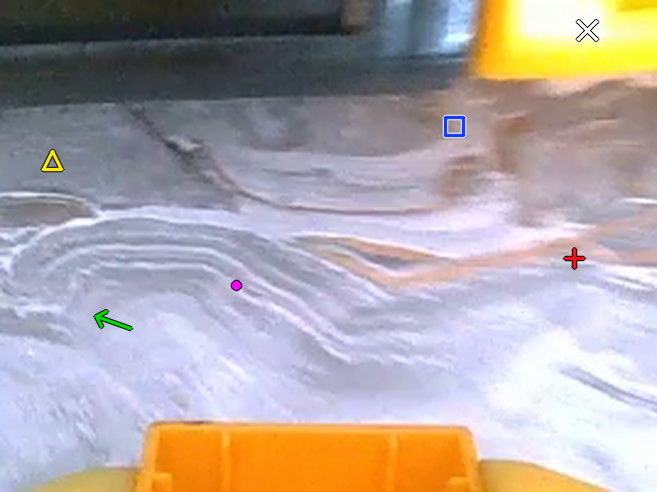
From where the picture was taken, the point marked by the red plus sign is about 0.149 metres away.
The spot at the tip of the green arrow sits 0.138 metres from the camera.
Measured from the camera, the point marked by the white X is 0.121 metres away.
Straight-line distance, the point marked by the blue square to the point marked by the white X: 0.036 metres.
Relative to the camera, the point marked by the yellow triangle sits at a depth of 0.144 metres.
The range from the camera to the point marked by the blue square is 0.154 metres.
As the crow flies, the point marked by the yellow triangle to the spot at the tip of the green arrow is 0.025 metres.
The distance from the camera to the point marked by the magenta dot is 0.142 metres.
